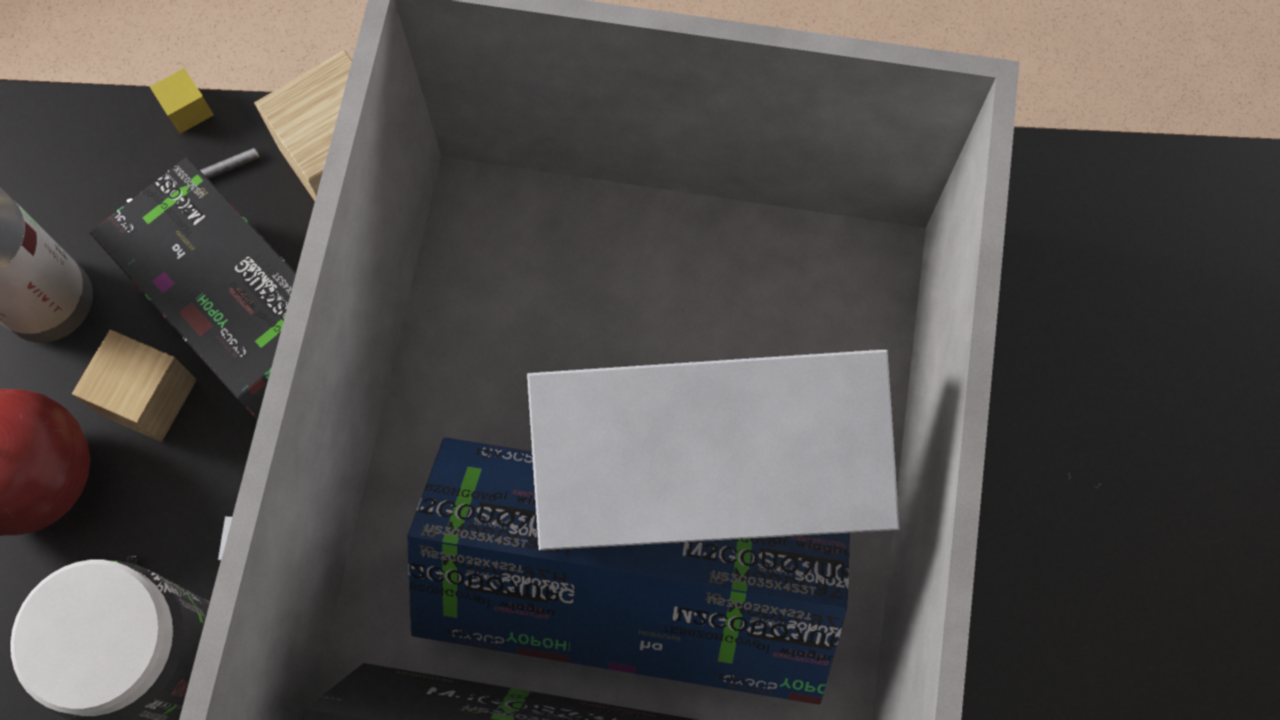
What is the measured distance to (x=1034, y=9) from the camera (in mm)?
1909

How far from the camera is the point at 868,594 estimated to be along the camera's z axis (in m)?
0.72

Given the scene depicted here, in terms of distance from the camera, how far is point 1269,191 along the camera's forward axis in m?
0.80

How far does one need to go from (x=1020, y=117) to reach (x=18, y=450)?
4.827ft

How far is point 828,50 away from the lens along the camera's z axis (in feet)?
2.09

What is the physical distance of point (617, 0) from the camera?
191.6 centimetres

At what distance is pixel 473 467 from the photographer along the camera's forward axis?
0.67 meters

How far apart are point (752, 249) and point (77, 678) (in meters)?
0.41

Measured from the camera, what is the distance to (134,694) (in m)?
0.58

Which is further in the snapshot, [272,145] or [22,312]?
[272,145]

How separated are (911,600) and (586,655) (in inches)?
6.20

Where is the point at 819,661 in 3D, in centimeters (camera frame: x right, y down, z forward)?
(8.4, 14.1, 65.2)

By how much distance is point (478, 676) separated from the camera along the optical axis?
71.2 centimetres

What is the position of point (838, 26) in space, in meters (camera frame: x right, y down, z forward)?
(0.270, -0.454, 1.902)

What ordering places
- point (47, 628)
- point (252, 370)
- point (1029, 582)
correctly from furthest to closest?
point (1029, 582) → point (252, 370) → point (47, 628)

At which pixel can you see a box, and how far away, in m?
(713, 450), 0.592 m

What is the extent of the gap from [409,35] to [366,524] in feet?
0.83

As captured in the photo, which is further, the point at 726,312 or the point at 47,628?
the point at 726,312
